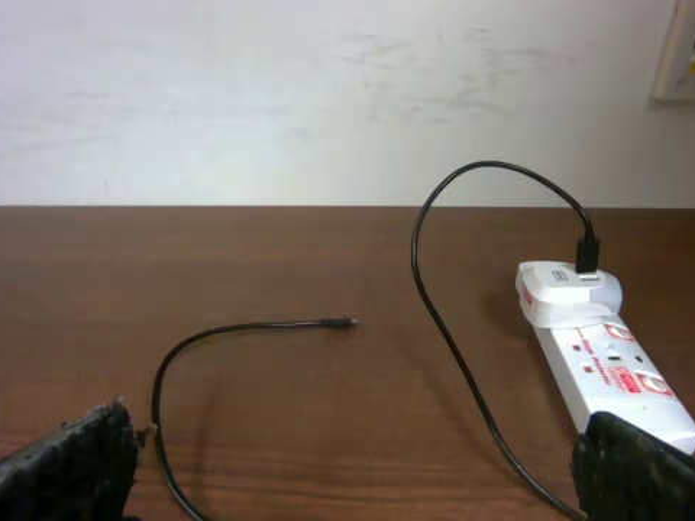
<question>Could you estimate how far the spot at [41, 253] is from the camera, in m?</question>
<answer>0.531</answer>
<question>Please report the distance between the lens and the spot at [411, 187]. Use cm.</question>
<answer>61.1</answer>
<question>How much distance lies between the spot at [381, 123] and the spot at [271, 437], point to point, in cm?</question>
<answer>39.9</answer>
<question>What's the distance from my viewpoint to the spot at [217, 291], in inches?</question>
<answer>17.9</answer>
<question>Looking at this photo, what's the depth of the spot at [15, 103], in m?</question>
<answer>0.581</answer>
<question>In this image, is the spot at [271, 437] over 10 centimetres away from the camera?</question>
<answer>yep</answer>
